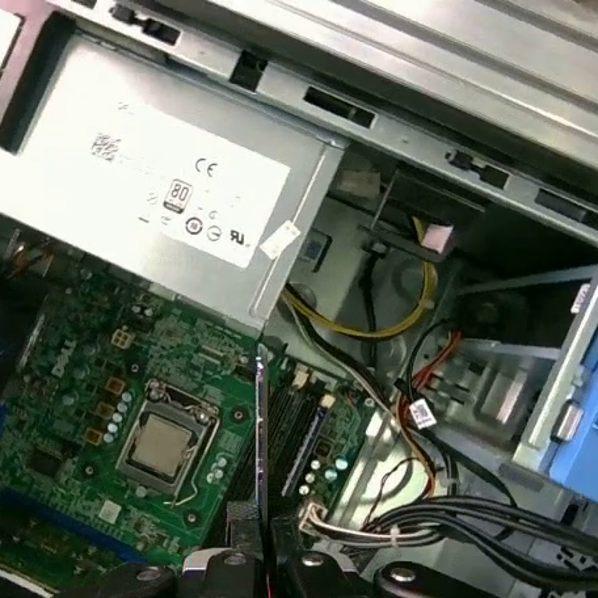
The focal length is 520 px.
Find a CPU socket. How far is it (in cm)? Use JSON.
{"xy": [171, 433], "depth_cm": 33.7}
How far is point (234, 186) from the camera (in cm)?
20.0
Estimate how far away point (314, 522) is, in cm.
30.9
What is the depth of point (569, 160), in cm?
17.7
